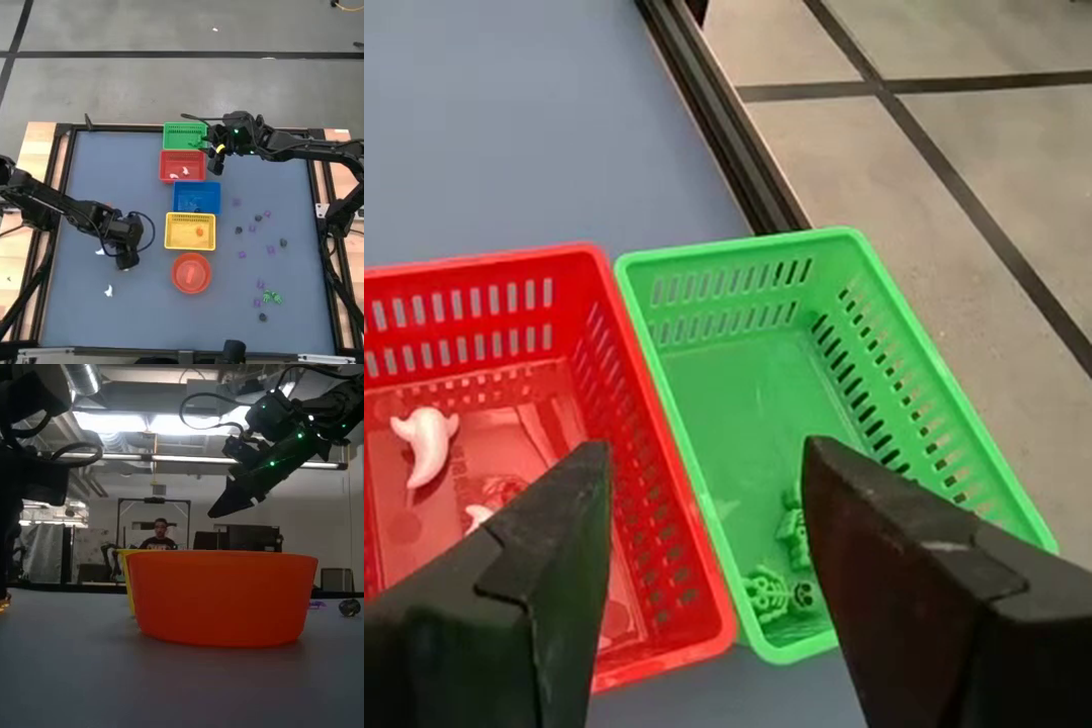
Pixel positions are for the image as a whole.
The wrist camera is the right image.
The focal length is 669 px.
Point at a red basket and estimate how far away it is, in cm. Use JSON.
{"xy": [479, 442], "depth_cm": 26.4}
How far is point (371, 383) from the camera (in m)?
0.26
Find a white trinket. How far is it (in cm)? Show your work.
Location: (424, 442)
Edges: (421, 407), (438, 474)
Apparent size = sqrt((438 - 421)^2 + (474 - 407)^2) = 69 px
Real size ≈ 2.6 cm
Distance from the camera = focal length * real size / apparent size = 669 * 2.6 / 69 = 25.2 cm
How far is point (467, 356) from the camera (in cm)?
27.4
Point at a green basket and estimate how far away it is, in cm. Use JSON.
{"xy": [827, 389], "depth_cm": 30.4}
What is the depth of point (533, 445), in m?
0.27
